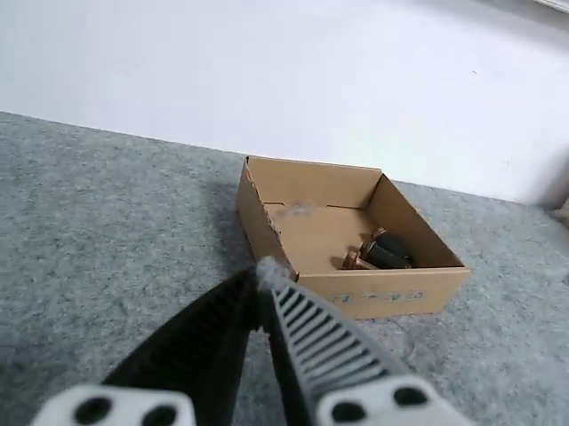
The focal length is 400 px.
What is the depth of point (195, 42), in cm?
41.1
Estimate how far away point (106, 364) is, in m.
0.224
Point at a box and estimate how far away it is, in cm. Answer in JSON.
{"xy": [302, 226], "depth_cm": 38.0}
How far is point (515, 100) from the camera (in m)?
0.516
